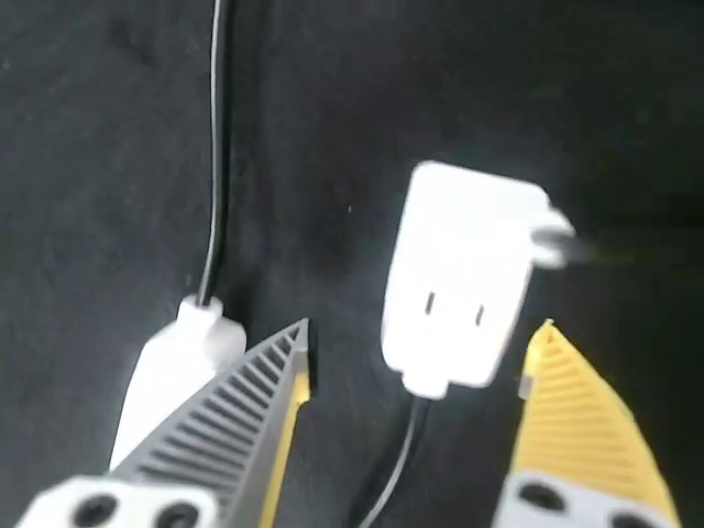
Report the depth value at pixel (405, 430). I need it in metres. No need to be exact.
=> Close to 0.15 metres.
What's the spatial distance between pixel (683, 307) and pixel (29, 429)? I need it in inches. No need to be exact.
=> 8 inches
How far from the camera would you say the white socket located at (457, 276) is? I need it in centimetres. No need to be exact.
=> It's 12 centimetres away.
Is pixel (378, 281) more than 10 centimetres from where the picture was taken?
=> yes
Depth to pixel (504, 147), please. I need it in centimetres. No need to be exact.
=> Its depth is about 13 centimetres.
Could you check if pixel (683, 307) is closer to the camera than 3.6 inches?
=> no
